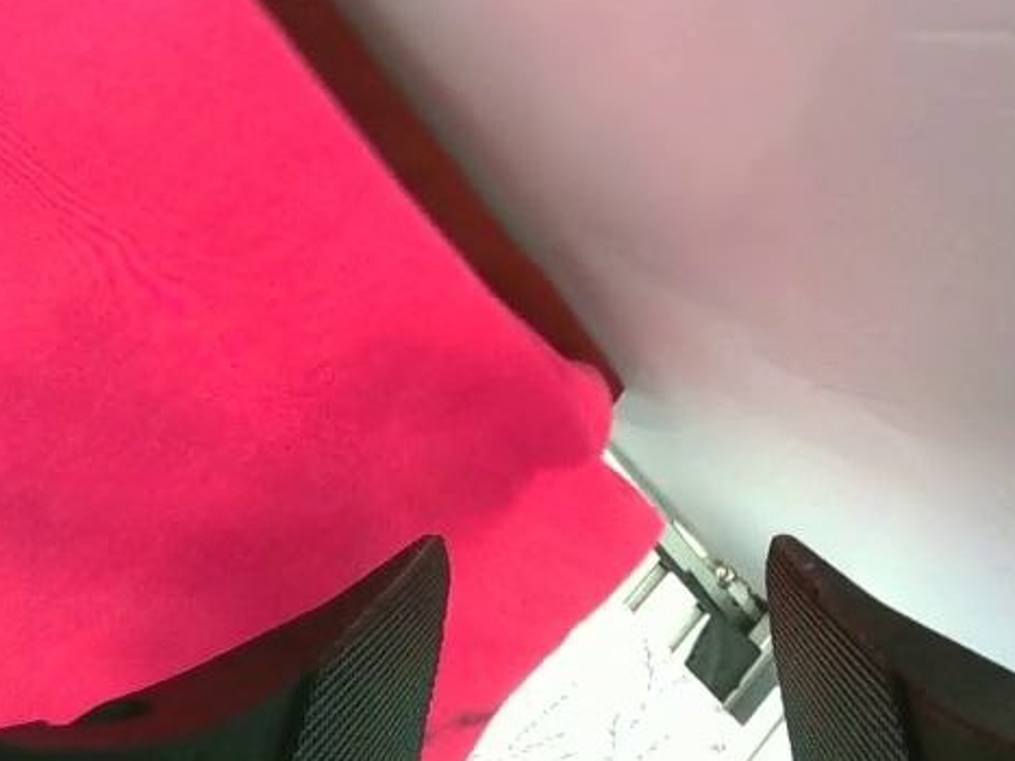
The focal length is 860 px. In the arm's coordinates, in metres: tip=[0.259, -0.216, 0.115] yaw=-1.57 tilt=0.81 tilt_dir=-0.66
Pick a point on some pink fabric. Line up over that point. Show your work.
Pink fabric: at (214, 372)
Spot straight below the gripper: (464, 470)
Offset right in the picture: about -0.051 m
Offset up in the picture: about 0.027 m
Picture right, in the arm's axes = (cos(yaw), sin(yaw)) = (cos(-1.57), sin(-1.57)) = (0.001, -1.000)
Picture up, in the arm's axes = (-sin(yaw), cos(yaw)) = (1.000, 0.001)
Move = offset right * picture right + offset up * picture up = -0.051 * (0.001, -1.000) + 0.027 * (1.000, 0.001) = (0.027, 0.051) m
New position = tip + move = (0.259, -0.216) + (0.027, 0.051) = (0.286, -0.165) m
Distance to move = sqrt(0.027^2 + 0.051^2) = 0.058 m
Lined up to begin with (within 0.02 m)? 0.058 >= 0.02, so no
